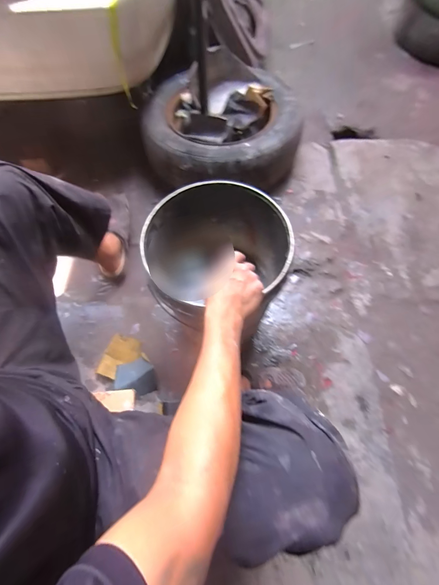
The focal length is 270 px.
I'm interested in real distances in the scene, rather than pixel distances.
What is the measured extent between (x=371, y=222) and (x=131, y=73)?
906mm

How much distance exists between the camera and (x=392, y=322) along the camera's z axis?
839mm

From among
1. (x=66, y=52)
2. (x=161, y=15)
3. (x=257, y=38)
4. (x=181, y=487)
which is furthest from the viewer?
(x=257, y=38)

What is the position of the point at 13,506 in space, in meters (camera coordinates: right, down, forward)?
(-0.155, 0.161, 0.198)

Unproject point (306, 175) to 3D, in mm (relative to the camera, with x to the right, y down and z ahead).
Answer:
(335, -460, 1087)

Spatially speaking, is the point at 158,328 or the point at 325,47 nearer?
the point at 158,328

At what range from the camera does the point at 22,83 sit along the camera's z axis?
2.447 feet

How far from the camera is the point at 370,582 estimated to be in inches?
25.02

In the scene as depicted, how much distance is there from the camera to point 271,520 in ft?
0.918

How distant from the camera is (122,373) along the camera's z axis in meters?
0.760

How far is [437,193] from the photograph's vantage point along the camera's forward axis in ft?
3.271

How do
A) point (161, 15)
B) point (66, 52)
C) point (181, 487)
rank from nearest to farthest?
point (181, 487), point (66, 52), point (161, 15)

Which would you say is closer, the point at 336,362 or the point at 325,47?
the point at 336,362

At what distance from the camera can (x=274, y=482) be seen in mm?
288

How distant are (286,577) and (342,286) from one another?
0.734 metres

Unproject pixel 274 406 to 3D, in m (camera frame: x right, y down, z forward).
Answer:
(0.068, 0.146, 0.353)

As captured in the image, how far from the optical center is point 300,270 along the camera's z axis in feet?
2.914

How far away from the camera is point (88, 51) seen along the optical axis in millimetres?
707

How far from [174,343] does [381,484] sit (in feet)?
2.049

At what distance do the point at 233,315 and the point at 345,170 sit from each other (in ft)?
3.061

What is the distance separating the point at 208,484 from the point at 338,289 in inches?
29.50

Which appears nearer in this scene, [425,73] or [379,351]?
[379,351]

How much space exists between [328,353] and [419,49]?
1.547m
